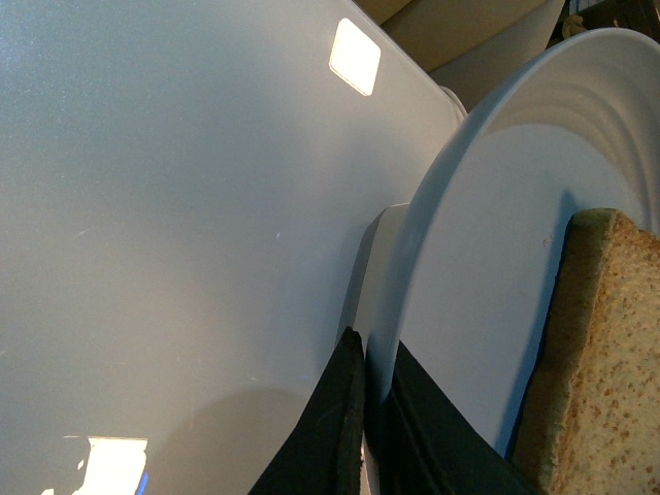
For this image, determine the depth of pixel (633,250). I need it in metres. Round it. 0.15 metres
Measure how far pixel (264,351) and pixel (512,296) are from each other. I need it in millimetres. 285 millimetres
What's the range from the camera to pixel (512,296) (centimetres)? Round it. 14 centimetres
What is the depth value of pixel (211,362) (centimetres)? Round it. 35 centimetres
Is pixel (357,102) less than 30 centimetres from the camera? No
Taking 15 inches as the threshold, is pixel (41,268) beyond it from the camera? No
